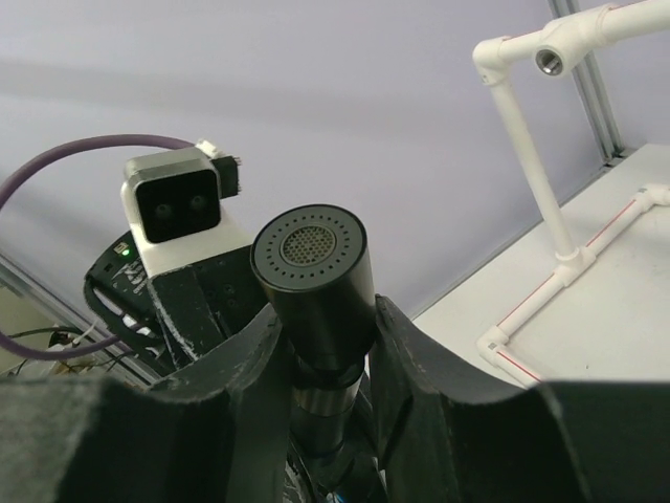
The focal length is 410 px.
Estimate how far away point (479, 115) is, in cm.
75.3
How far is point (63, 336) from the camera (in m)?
0.689
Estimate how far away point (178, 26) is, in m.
0.594
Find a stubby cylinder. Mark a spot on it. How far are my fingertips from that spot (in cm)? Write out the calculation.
Where the fingertips would meet: at (332, 304), depth ≈ 14.9 cm
Stubby cylinder: at (310, 257), depth ≈ 10.0 cm
Forward = object depth − fingertip depth = 10.0 − 14.9 = -4.9 cm
Right of the fingertips ≈ -0.5 cm
Down from the fingertips ≈ -1.7 cm
Total distance = √(forward² + right² + down²) = √((-4.9)² + (-0.5)² + (-1.7)²) = 5.2 cm
